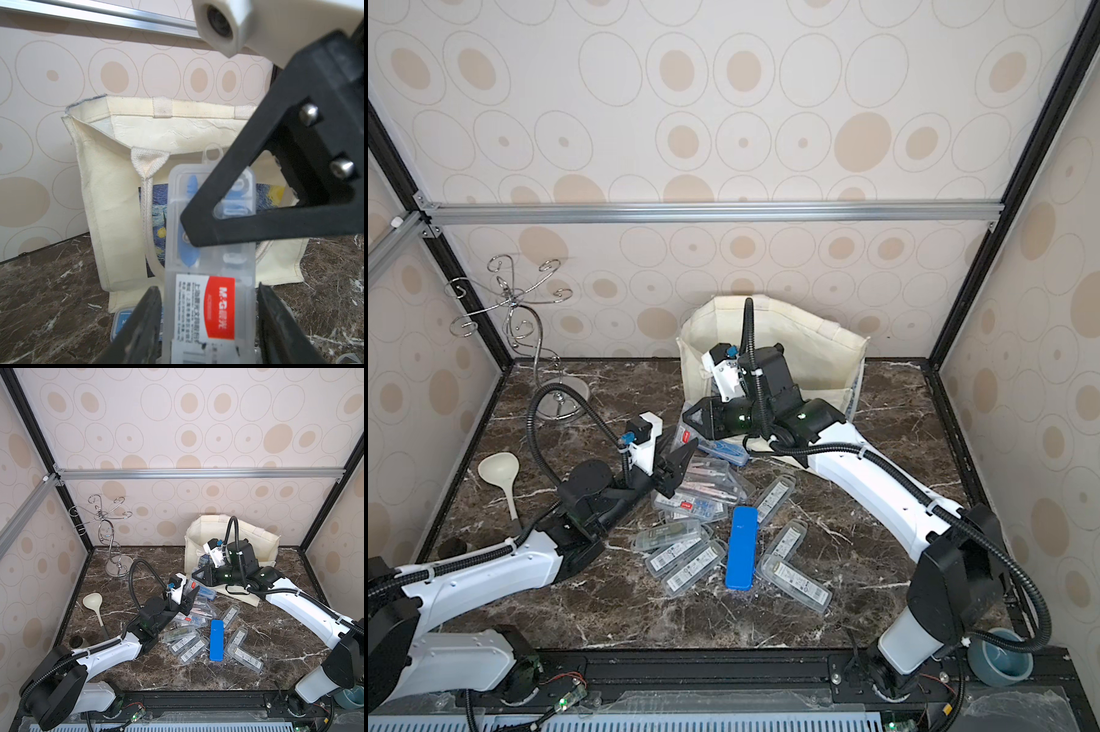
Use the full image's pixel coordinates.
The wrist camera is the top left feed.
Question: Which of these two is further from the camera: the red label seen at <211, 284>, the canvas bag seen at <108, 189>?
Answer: canvas bag

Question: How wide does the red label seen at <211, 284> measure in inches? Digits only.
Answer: 0.5

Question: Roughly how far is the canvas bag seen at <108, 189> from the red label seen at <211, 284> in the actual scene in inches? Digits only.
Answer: 7.9

